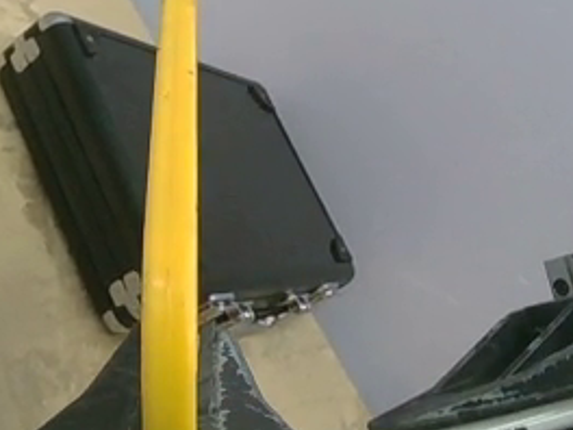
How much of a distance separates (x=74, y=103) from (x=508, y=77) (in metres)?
0.390

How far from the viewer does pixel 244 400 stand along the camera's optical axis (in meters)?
0.106

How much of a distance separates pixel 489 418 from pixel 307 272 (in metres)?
0.419

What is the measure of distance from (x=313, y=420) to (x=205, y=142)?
237mm

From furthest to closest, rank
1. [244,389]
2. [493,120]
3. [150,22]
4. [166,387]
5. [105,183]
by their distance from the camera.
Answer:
[150,22] > [493,120] > [105,183] > [244,389] > [166,387]

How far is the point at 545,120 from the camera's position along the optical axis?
28.59 inches

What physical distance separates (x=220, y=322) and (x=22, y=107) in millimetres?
190

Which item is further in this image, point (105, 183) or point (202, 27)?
point (202, 27)

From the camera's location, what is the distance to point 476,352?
26.5 centimetres

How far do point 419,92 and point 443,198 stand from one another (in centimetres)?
9.7

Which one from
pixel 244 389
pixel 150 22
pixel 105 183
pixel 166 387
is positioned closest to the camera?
pixel 166 387

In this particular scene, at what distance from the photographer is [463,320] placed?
0.762 metres

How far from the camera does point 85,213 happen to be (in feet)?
1.668

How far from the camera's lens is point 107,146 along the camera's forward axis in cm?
50.8

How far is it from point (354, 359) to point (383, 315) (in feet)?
0.156

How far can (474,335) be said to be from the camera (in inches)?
29.82

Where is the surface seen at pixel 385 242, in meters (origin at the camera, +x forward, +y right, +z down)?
(0.781, 0.089, 0.025)

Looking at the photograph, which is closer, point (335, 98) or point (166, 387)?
point (166, 387)

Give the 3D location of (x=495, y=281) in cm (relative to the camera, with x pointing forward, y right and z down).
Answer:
(75.1, 18.2, 5.8)

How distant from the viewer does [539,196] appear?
734 mm

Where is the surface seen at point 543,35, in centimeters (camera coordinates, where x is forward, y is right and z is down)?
(72.2, 21.5, -15.0)

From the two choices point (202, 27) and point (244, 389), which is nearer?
point (244, 389)

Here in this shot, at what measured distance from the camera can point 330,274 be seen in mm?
691
